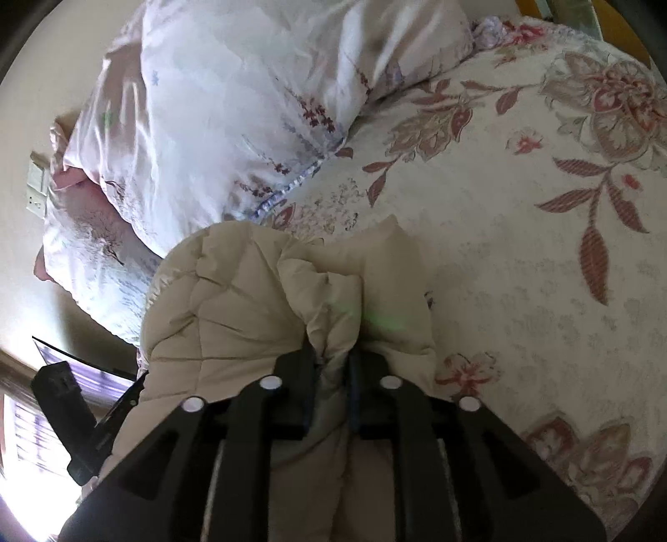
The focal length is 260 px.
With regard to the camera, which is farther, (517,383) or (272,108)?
(272,108)

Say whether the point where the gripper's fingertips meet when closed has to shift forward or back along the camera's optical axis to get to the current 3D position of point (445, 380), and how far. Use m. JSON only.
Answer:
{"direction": "back", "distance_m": 0.026}

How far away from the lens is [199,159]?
0.694 ft

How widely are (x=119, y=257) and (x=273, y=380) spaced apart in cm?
42.9

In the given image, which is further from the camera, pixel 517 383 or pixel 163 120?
pixel 163 120

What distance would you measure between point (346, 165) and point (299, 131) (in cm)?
5.5

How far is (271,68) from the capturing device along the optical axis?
0.153m

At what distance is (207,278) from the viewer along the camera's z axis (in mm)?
137

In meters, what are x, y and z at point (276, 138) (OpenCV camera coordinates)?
(-0.048, -0.122, 0.206)

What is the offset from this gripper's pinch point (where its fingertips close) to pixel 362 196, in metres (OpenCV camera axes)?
(0.024, -0.097, 0.065)

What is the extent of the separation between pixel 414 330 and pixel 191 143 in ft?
0.804

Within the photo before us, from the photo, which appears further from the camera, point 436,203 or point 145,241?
point 145,241

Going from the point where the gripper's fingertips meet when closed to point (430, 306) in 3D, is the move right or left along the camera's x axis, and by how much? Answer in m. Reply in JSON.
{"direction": "right", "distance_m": 0.050}

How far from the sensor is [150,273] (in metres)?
0.360

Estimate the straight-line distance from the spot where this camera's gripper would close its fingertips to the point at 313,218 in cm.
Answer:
13.2

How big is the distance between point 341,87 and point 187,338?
0.721 ft

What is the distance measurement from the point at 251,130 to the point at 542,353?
10.05 inches

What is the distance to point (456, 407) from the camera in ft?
0.214

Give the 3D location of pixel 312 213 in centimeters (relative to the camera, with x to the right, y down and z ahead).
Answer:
(-1.6, -5.5, 23.1)

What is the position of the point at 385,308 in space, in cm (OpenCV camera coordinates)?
(2.4, 1.5, 10.7)

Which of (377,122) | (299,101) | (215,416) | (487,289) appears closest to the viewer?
(215,416)

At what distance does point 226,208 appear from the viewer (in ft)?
0.848

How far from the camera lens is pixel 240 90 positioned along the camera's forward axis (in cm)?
16.4

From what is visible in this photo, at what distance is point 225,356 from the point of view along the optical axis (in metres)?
0.120

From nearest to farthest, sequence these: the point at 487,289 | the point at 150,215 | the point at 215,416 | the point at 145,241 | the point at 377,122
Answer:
the point at 215,416 < the point at 487,289 < the point at 377,122 < the point at 150,215 < the point at 145,241

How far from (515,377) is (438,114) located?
0.196m

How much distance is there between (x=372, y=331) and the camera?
10.8 cm
